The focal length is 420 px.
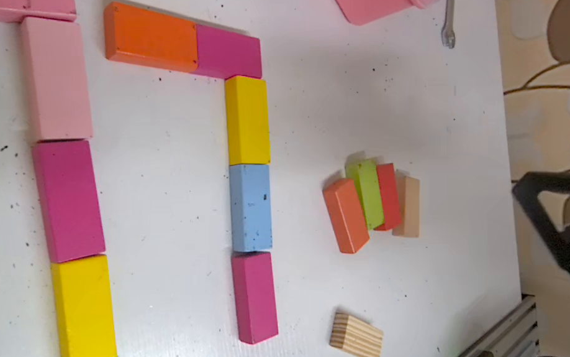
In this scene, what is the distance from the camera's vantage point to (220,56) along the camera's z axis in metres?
0.30

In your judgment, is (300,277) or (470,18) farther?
(470,18)

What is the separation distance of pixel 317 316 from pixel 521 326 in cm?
48.9

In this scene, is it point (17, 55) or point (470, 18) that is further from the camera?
point (470, 18)

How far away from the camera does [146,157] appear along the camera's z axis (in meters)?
0.26

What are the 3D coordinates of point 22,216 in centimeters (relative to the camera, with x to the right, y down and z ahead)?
(-14.2, 1.9, 20.2)

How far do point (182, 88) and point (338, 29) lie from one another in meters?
0.20

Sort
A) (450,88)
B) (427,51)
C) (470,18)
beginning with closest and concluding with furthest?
(427,51)
(450,88)
(470,18)

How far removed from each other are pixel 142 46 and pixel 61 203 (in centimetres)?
10.4

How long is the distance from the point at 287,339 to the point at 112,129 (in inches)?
8.33

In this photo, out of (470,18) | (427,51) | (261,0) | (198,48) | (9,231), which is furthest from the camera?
(470,18)

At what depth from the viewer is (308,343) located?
360 millimetres

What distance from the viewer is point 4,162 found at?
0.20 m

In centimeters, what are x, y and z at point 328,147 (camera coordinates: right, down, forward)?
(3.6, -2.6, 40.1)

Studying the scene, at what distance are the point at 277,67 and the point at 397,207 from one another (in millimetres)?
188

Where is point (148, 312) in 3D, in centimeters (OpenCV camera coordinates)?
(-8.9, 8.1, 25.1)

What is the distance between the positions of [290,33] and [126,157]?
191mm

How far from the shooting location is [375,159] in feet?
1.50

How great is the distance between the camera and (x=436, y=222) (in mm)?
541

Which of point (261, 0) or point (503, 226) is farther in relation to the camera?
point (503, 226)

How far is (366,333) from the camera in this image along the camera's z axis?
39.8cm

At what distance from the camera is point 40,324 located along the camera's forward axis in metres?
0.20

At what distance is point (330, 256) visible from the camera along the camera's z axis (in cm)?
39.1
